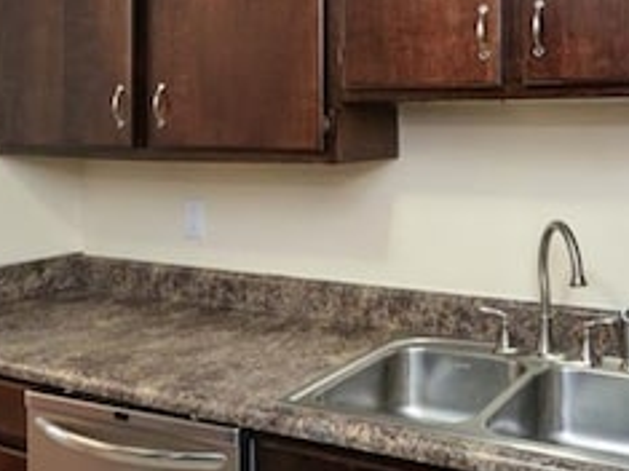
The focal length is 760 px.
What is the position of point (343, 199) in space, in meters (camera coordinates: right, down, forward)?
(0.10, -0.11, 2.32)

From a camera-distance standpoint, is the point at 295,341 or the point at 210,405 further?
the point at 295,341

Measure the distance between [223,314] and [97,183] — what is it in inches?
30.3

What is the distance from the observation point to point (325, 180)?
2.35 metres

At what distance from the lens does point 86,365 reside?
205 centimetres

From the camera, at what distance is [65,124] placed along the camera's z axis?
8.05 ft

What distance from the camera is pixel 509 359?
1.91 m

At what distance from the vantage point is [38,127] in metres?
2.53

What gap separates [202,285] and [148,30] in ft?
2.81

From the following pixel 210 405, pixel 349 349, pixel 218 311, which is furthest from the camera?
pixel 218 311

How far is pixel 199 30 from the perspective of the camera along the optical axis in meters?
2.11

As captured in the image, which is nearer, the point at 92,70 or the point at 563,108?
the point at 563,108

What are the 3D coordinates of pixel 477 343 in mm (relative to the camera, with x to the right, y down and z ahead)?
(447, 288, 2044)

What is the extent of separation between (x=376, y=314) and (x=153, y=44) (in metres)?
0.99

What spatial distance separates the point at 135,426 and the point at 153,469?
0.10 metres

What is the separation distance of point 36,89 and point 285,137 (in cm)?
95

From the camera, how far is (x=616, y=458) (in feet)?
4.29

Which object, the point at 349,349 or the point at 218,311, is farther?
the point at 218,311

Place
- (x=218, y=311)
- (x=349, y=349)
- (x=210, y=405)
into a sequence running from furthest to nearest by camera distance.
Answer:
(x=218, y=311) > (x=349, y=349) > (x=210, y=405)

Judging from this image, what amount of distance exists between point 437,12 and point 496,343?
891 millimetres

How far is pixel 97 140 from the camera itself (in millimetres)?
2373

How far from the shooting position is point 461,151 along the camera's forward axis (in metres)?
2.05

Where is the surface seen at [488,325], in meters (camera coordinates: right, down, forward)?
(0.47, 0.24, 2.03)
